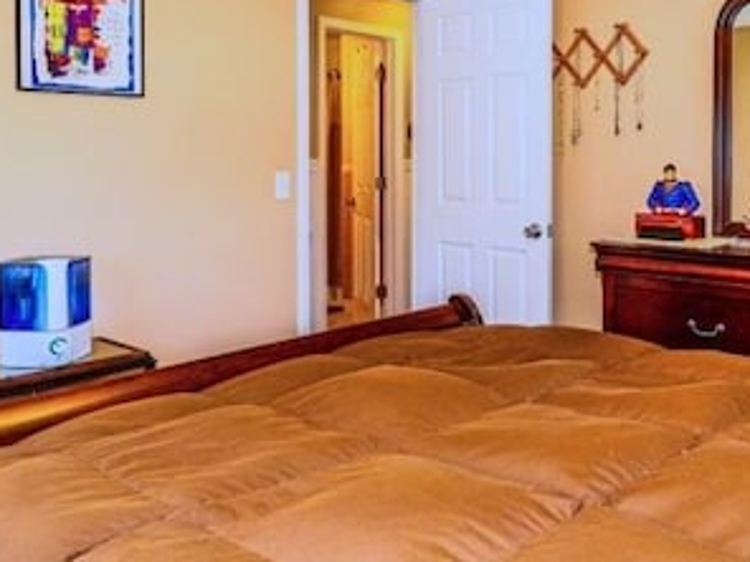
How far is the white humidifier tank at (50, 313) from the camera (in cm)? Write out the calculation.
Edges: (44, 256), (44, 369)
Actual size: about 33.3 cm
Size in the image = 369 - 256 = 113 px
Focal length: about 810 px
Depth = focal length * actual size / size in the image = 810 * 33.3 / 113 = 238.7 cm
